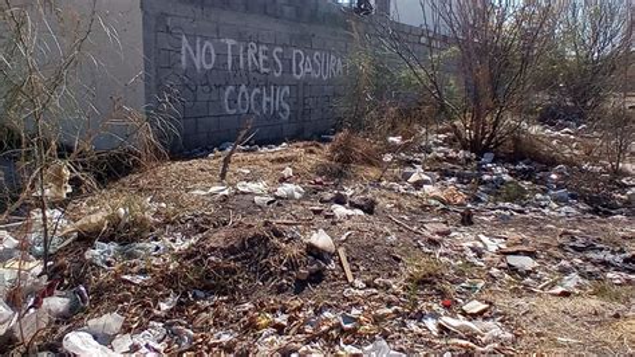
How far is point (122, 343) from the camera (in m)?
2.24
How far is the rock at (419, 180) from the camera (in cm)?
509.4
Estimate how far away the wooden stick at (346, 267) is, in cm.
283.6
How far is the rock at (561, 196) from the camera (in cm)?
498.0
